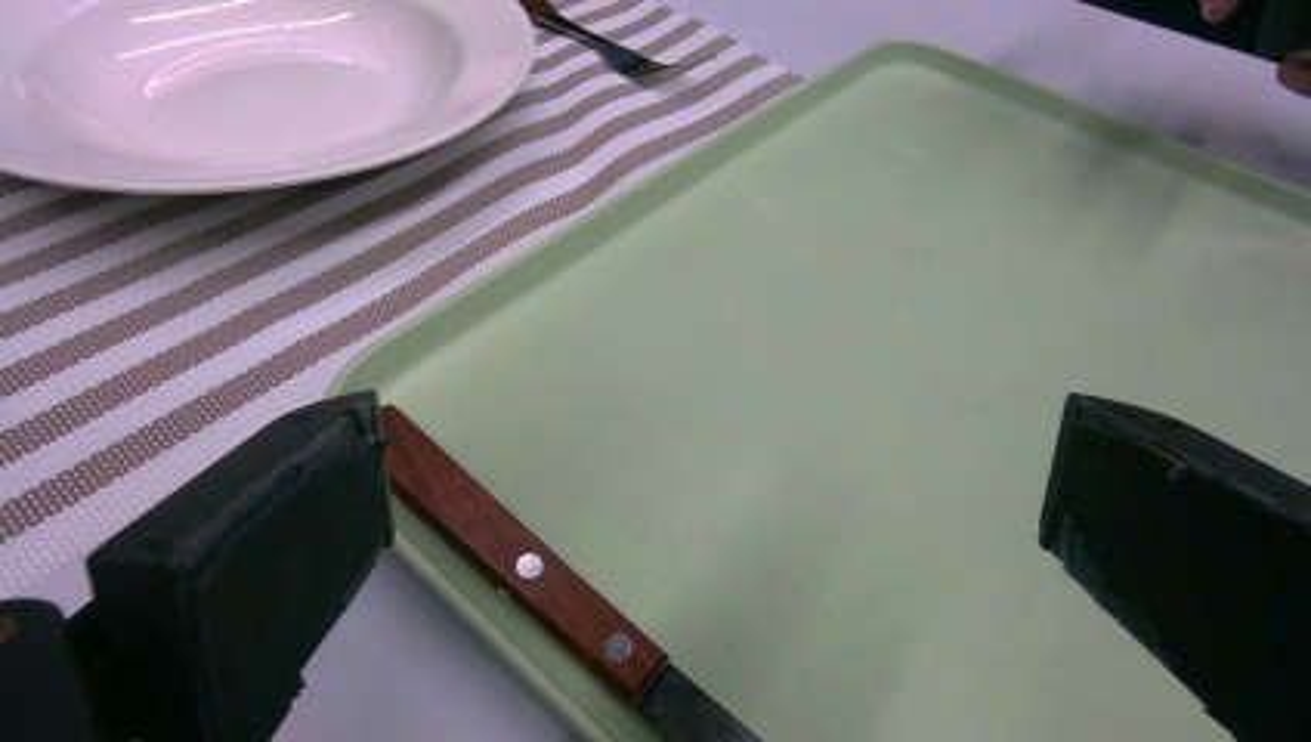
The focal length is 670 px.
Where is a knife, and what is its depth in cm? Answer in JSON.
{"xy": [434, 486], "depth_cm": 17.2}
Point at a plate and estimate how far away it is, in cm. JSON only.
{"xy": [199, 97], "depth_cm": 27.5}
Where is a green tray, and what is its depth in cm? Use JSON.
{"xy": [749, 388], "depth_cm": 21.5}
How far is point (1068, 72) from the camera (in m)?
0.401
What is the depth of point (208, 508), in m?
0.060
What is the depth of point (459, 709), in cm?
14.9
